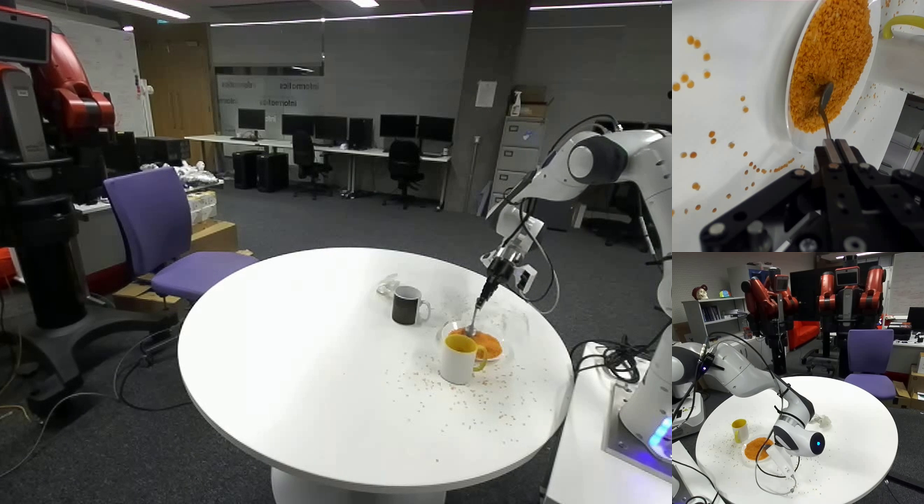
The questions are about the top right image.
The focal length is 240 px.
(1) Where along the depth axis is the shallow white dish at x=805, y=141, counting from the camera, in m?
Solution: 0.263 m.
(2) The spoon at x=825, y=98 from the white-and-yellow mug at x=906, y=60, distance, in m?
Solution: 0.150 m.
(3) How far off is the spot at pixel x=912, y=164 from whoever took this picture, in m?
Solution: 2.441 m.
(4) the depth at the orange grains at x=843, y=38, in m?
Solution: 0.237 m.
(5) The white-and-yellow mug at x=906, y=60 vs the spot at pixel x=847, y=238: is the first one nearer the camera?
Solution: Nope.
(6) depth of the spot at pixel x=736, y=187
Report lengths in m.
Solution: 0.209 m.
